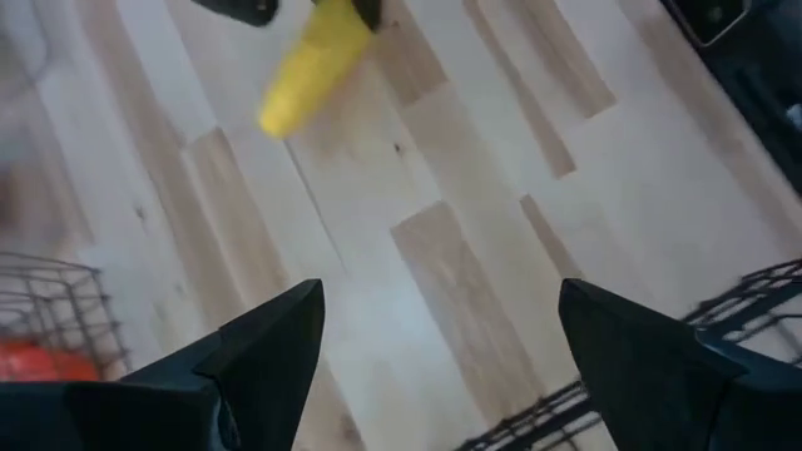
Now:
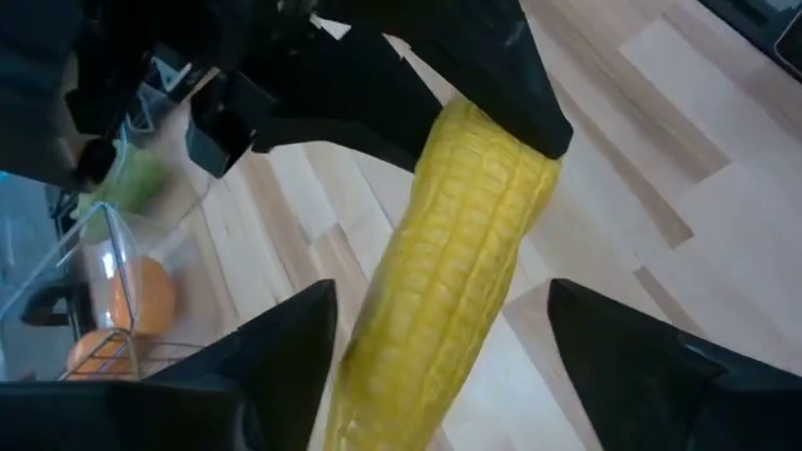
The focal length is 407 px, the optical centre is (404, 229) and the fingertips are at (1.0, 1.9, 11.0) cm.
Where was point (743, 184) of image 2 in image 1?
[624, 125]
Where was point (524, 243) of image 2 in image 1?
[417, 159]
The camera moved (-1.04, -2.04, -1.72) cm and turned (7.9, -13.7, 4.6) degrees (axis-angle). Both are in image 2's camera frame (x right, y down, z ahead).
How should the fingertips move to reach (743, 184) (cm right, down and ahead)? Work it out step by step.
Same point in image 1: (624, 125)
Lens distortion: small
Corrected for the turn = (624, 125) rotated by (-7.9, 13.7, -4.6) degrees = (752, 146)
Shift in y = 146 - 184 = -38 px
Pixels from centre = 146 - 229 = -83 px
Depth = (focal length × move down - pixels from centre × move ahead) / shift = (407 × (-2.04) - (-83) × (-1.72)) / (-38) = (-830.28 - 142.76) / (-38) = -973.04 / (-38) = 25.6 cm
Right of the camera ≈ 21.6 cm
Down from the camera ≈ -2.8 cm
From the fingertips = (right, down, depth) - fingertips = (21.6, -2.8, 25.6) - (1.0, 1.9, 11.0) = (20.6, -4.7, 14.6) cm
Between the fingers? no
